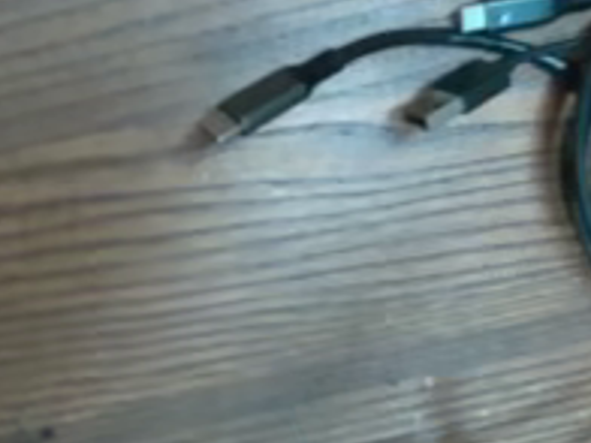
### depth from camera for the point at (438,167)
In inches, please.
roughly 11.1 in

### distance the point at (502,251) and the point at (429,248)
In inches, please.
roughly 0.9 in

### What is the depth value of the point at (336,55) in inches?
roughly 10.8 in

### How far is the point at (502,251) from me, looking through this camera in inches?
roughly 11.3 in

### Distance of the point at (538,140) from the lens in inches?
roughly 11.2 in

